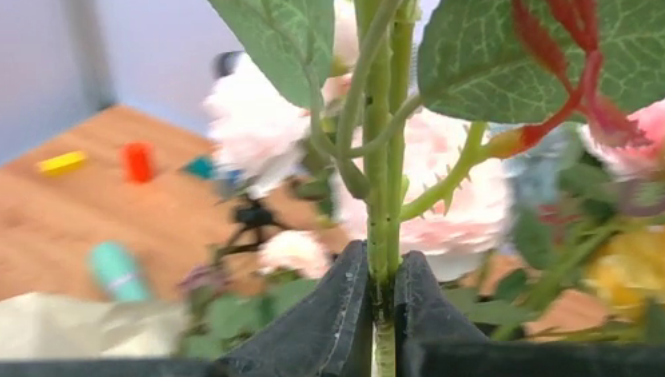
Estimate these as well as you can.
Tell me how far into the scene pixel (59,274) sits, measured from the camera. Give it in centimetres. 70.0 cm
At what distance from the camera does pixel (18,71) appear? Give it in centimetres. 89.2 cm
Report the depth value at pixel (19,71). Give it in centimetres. 89.1 cm
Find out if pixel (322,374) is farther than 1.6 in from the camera Yes
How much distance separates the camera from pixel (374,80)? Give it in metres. 0.093 m
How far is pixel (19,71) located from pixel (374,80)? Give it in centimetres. 93.1 cm
